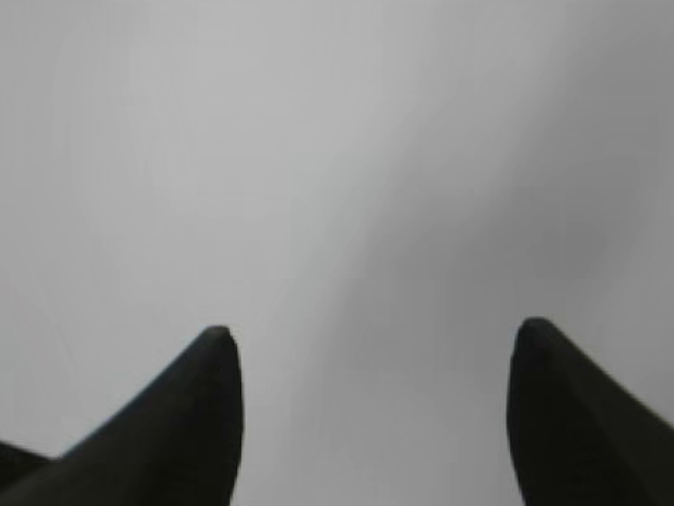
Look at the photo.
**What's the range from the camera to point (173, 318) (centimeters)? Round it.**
23

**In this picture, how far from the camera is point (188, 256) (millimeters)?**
223

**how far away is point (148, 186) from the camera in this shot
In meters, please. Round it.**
0.22

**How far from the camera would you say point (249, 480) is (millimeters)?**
244

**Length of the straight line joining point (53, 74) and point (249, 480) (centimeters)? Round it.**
14

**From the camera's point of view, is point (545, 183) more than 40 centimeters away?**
No

